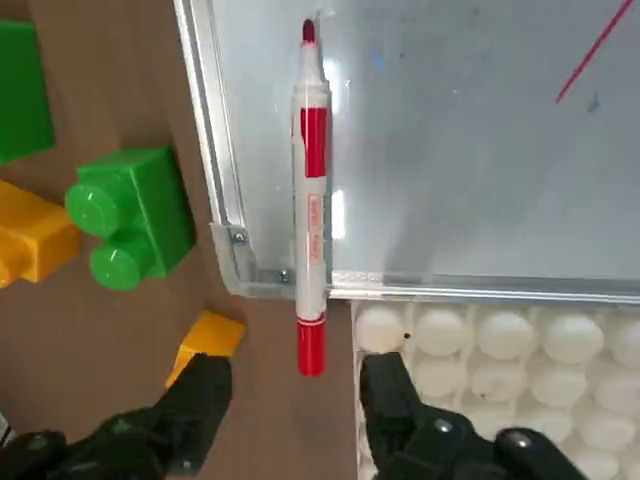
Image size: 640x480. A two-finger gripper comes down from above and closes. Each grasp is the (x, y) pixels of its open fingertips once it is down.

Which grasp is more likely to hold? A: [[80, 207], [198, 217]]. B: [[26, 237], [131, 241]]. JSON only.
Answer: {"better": "A", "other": "finger_hits_object"}

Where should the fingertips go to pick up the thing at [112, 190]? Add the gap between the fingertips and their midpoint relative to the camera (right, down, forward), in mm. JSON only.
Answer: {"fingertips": [[62, 164], [204, 265]], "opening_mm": 88, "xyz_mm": [-99, -15, 205]}

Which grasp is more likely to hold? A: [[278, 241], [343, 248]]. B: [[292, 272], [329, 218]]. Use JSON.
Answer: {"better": "A", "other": "slips"}

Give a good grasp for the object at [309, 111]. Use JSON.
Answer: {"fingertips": [[274, 244], [346, 248]]}

